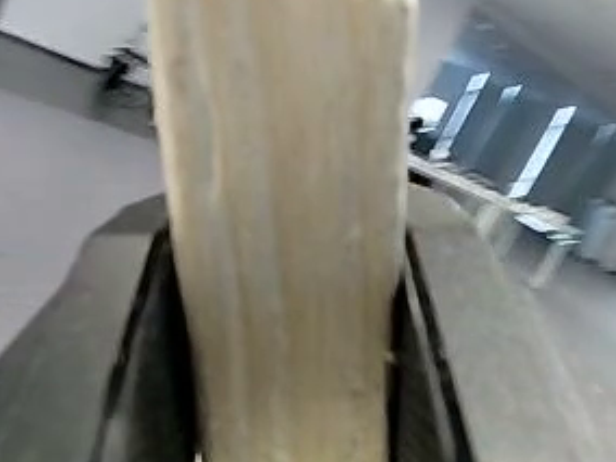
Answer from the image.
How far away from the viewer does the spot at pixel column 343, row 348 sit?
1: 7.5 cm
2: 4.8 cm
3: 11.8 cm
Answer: 1
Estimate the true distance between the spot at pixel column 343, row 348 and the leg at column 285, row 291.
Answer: 1.0 cm.
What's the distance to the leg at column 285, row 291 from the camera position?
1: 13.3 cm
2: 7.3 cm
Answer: 2
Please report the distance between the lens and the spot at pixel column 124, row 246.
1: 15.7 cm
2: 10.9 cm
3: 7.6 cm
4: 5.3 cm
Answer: 3
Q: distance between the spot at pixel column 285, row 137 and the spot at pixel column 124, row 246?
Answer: 2.4 cm.
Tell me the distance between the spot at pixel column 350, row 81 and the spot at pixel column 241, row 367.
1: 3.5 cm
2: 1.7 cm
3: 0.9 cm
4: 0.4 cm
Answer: 1
